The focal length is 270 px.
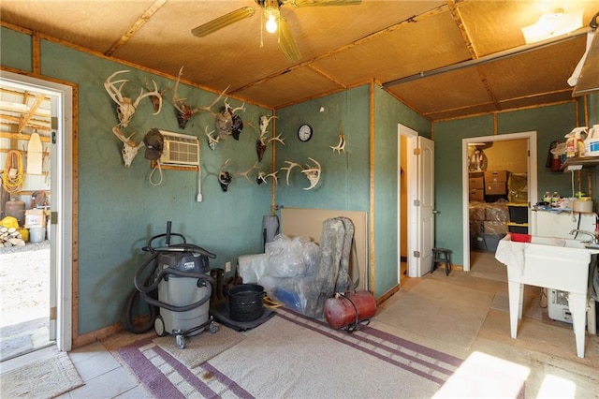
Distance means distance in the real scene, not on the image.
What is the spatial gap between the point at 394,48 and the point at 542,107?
3108 mm

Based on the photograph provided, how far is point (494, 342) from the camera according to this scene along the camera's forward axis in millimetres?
2426

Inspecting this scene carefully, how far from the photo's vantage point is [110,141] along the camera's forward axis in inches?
102

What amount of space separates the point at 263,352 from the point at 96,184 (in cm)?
211

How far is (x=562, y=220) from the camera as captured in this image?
9.86 feet

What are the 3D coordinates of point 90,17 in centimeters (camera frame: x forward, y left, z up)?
(201, 154, 134)

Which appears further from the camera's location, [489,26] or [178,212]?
[178,212]

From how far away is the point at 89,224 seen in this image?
8.04ft

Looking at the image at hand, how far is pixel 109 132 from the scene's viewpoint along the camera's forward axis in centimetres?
258

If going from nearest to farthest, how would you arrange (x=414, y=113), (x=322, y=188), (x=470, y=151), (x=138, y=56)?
(x=138, y=56), (x=322, y=188), (x=414, y=113), (x=470, y=151)

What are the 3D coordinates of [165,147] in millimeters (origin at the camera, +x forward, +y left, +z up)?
(2939, 1447, 560)

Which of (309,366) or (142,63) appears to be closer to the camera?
(309,366)

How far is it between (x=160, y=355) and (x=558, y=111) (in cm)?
572

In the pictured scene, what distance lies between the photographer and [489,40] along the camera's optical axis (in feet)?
7.71

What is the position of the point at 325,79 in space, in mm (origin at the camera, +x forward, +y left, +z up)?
(3148, -297, 1388)

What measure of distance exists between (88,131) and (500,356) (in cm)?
400

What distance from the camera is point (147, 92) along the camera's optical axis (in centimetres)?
283

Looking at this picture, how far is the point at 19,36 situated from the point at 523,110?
5.94 meters

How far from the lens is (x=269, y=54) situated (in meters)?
2.57

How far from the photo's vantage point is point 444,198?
488 cm

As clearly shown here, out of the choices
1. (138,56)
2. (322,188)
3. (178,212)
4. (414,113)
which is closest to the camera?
(138,56)

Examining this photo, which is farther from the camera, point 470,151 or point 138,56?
point 470,151

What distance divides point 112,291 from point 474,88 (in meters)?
4.66
